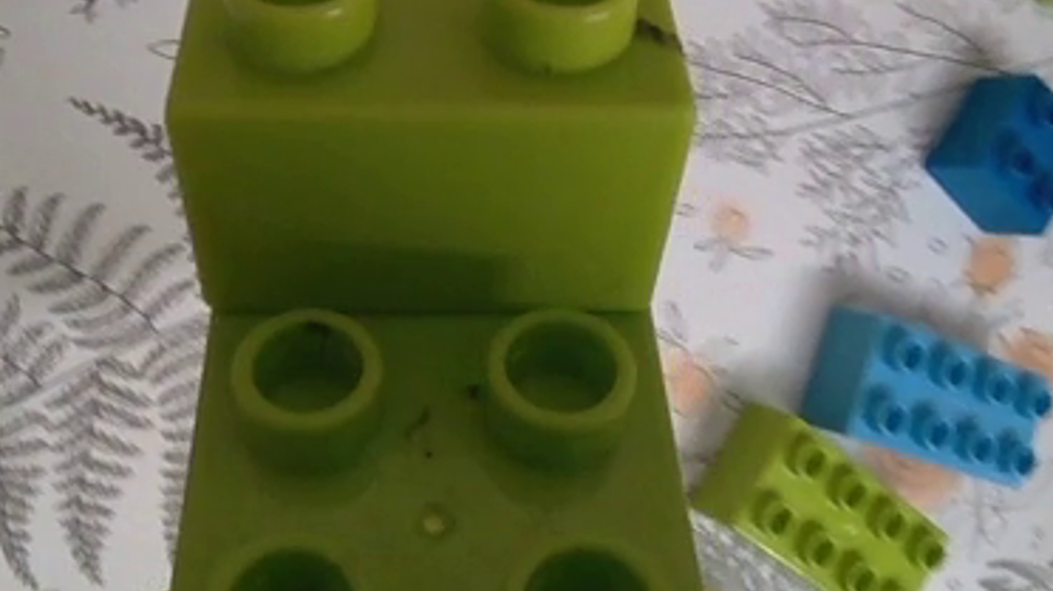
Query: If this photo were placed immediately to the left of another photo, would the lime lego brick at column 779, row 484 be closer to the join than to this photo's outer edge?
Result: Yes.
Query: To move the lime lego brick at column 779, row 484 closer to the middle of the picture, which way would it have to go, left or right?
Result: Left.
